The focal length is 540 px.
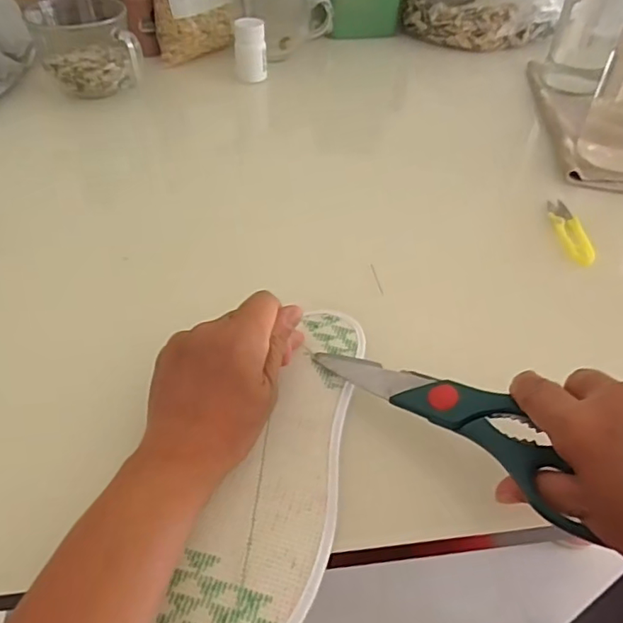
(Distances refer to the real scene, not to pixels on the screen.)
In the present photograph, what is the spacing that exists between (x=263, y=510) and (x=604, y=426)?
164 mm

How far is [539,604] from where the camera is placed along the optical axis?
3.034 ft

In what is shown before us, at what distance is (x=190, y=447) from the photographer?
255mm

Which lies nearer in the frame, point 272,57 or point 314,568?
point 314,568

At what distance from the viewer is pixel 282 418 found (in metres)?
0.321

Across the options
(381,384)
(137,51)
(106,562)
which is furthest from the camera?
(137,51)

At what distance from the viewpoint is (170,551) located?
235 mm

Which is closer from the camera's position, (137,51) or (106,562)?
(106,562)

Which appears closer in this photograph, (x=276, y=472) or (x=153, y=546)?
(x=153, y=546)

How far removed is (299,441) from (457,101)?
0.673 metres

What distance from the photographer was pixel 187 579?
0.828ft

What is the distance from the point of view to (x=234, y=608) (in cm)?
24.3

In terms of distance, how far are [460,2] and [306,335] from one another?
622 millimetres

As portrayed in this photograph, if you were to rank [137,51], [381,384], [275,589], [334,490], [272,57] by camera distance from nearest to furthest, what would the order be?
[275,589] → [334,490] → [381,384] → [137,51] → [272,57]

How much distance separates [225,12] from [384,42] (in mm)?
236

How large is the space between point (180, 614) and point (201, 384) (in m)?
0.107

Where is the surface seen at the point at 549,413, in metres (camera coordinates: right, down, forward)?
(0.107, 0.046, 0.243)

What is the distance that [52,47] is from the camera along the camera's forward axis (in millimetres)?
660

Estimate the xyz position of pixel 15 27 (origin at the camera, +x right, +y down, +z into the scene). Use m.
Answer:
(-0.349, -0.334, 0.658)

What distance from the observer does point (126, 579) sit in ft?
0.698

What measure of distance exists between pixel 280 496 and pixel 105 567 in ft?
0.315

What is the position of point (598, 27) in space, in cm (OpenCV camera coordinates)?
(30.3, -29.8, 59.2)

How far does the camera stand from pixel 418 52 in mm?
805
